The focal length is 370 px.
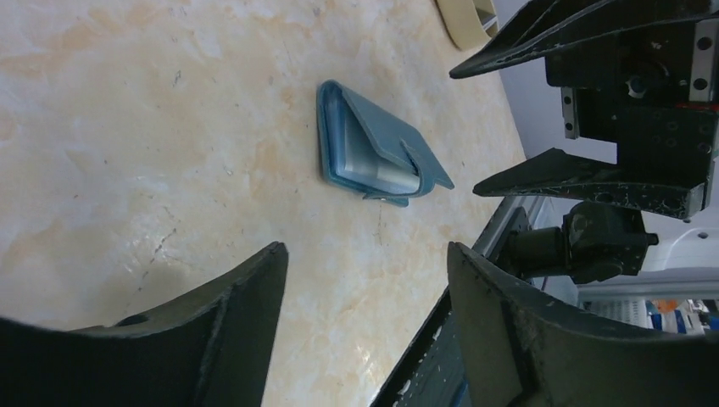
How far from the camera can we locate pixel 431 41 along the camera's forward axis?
440 millimetres

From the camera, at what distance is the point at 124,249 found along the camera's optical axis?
0.151m

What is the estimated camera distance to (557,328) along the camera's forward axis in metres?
0.065

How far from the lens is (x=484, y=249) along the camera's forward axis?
1.435 ft

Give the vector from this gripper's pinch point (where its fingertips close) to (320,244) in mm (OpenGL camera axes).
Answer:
(-29, -7, -88)

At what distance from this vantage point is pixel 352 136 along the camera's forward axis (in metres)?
0.244

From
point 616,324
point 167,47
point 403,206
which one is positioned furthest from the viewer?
point 403,206

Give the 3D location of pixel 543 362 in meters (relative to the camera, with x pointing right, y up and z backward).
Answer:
(0.032, -0.029, -0.066)

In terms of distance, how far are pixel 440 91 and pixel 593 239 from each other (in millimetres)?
238

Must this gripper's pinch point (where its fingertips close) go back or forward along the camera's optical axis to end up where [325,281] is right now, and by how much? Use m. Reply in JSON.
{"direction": "forward", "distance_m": 0.086}

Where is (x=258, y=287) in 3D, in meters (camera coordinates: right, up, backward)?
(-0.032, -0.025, -0.109)

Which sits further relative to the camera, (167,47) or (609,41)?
(609,41)

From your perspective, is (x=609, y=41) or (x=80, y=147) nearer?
(x=80, y=147)

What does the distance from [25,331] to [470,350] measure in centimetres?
10.6

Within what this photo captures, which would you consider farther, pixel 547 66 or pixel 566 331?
pixel 547 66

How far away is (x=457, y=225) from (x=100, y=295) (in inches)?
12.93

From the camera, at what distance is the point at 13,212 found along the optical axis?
0.127m

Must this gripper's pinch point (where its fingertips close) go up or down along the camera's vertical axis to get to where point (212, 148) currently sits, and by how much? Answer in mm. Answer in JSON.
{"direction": "up", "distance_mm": 48}

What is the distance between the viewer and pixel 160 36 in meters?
0.180

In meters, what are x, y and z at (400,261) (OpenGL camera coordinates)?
(0.029, -0.048, -0.304)

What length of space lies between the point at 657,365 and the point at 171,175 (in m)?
0.183

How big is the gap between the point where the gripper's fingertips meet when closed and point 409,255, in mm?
173

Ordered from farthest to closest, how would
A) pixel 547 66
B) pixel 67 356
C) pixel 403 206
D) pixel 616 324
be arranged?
pixel 403 206, pixel 547 66, pixel 616 324, pixel 67 356

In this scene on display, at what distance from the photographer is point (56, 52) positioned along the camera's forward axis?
145 millimetres

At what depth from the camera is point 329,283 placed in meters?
0.237

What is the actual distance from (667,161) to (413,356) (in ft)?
0.729
